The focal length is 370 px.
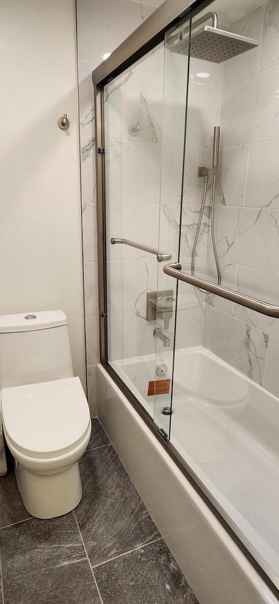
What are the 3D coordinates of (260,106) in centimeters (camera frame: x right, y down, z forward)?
(57, -92, 174)

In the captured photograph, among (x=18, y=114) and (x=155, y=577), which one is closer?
(x=155, y=577)

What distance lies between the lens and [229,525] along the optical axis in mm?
1103

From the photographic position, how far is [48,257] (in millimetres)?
1877

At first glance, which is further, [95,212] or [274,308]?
[95,212]

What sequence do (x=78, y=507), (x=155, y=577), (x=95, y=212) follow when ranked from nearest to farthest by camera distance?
(x=155, y=577) < (x=78, y=507) < (x=95, y=212)

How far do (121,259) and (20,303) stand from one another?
58cm

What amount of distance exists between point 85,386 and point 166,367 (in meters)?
0.67

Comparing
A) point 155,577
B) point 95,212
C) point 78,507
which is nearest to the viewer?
point 155,577

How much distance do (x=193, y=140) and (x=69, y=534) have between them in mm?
1858

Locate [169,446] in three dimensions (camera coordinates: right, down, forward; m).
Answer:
(0.12, 0.57, 1.44)

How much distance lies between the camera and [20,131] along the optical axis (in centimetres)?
169

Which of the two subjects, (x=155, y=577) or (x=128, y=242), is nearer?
(x=155, y=577)

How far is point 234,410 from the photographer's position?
188 centimetres

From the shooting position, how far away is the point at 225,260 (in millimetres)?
2040

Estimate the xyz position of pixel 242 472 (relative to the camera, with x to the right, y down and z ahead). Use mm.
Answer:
(434, 714, 1520)

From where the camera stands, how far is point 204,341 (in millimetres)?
2186

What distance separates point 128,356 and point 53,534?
0.91 m

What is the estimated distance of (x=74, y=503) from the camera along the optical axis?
1598mm

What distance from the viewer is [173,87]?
4.72 feet

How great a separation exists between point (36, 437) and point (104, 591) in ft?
1.91

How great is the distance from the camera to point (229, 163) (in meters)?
1.95

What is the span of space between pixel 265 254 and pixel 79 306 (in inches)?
39.8
